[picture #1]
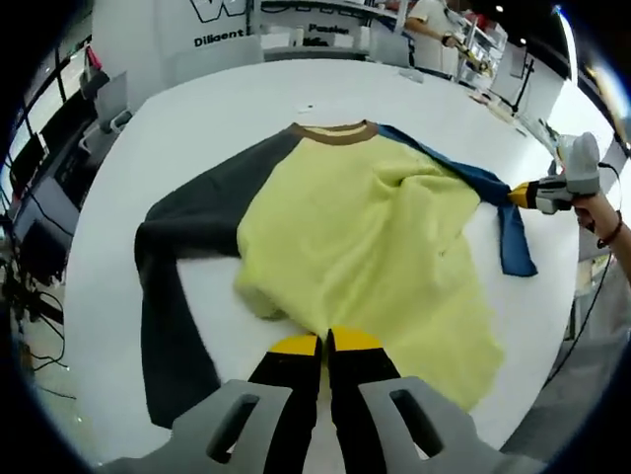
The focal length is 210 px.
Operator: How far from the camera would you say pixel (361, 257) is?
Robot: 6.3 inches
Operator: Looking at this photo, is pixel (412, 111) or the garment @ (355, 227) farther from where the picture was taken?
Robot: pixel (412, 111)
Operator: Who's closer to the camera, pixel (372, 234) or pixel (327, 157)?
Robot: pixel (372, 234)
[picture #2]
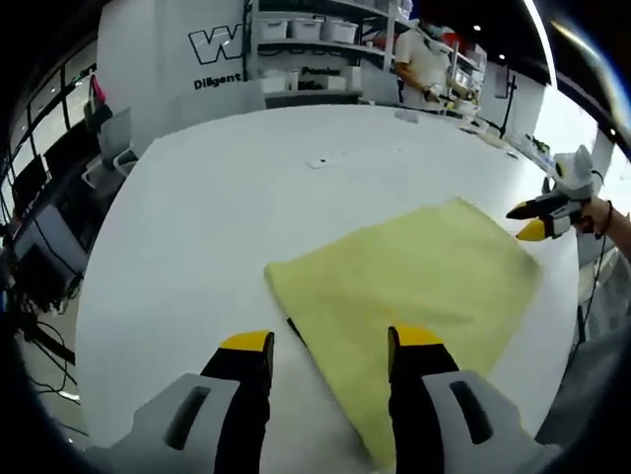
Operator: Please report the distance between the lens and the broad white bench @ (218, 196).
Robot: 11.9 inches
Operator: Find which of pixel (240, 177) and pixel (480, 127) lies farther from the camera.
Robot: pixel (480, 127)
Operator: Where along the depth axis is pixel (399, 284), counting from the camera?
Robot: 8.0 inches
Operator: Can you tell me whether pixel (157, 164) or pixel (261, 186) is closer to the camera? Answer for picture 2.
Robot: pixel (261, 186)
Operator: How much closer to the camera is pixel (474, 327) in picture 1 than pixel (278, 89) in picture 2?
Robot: 55.3 inches
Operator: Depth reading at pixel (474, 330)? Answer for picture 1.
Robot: 5.5 inches
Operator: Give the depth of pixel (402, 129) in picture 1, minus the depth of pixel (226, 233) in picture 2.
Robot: 2.9 inches
